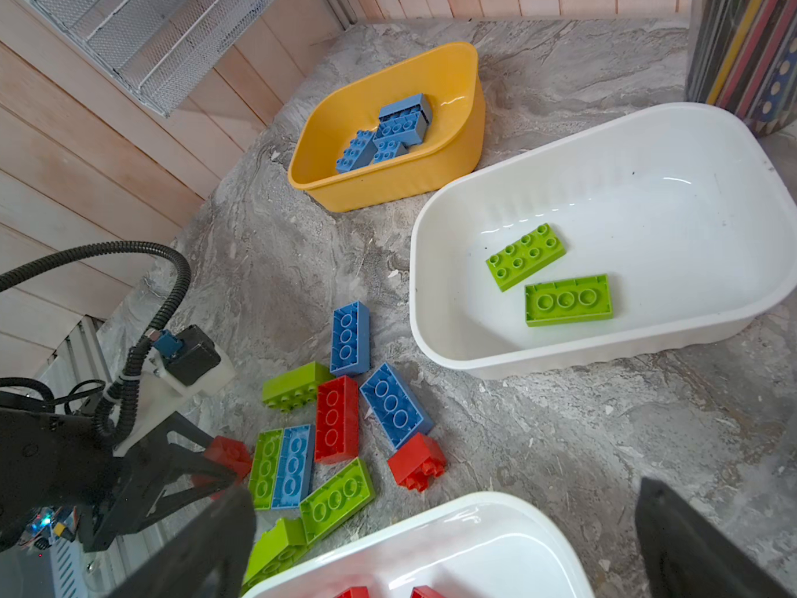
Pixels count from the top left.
In the image, the sideways direction away from the blue brick seen at 398,410 for the gripper is right.
To line the blue lego seen at 351,316 up with the gripper, the robot's other arm would have to move it in this image to the right.
Vertical direction in the photo, the blue brick seen at 398,410 to the blue lego seen at 351,316: up.
The red lego seen at 417,463 reaches the blue lego seen at 351,316 after moving, by the camera's directions, 7.1 centimetres to the left, 9.1 centimetres up and 10.5 centimetres forward.
